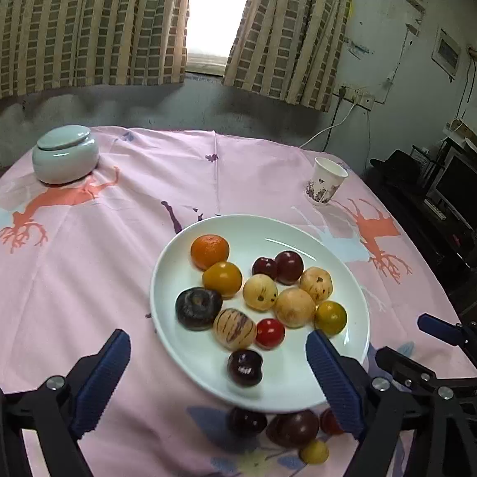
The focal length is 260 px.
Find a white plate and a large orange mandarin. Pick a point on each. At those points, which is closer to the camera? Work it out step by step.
White plate: at (289, 387), depth ≈ 22.2 cm
Large orange mandarin: at (209, 251), depth ≈ 28.5 cm
Compare the depths: 22.2 < 28.5
Closer to the camera: white plate
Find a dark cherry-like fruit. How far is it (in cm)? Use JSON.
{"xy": [289, 262], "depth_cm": 29.7}
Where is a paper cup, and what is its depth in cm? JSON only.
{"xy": [328, 176], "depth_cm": 42.1}
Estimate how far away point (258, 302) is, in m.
0.263
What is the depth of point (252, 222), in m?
0.350
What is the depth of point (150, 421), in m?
0.185
